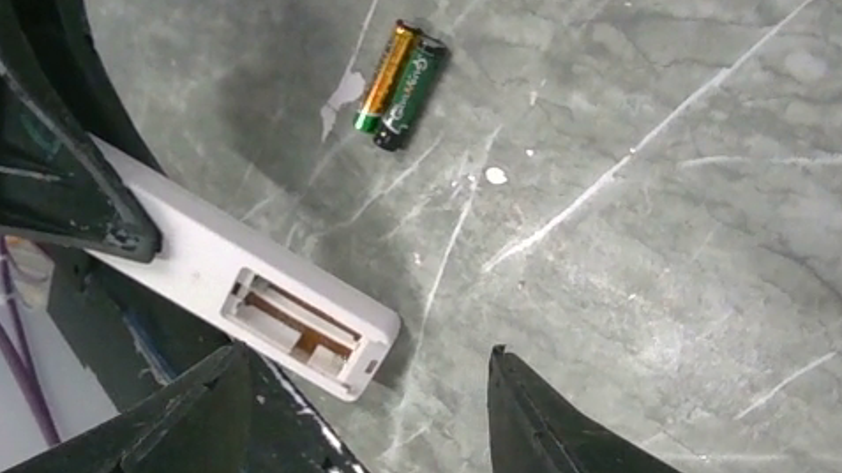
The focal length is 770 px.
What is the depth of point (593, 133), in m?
0.233
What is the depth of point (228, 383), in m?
0.130
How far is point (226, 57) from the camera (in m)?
0.362
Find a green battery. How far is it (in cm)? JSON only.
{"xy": [429, 52], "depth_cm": 26.6}
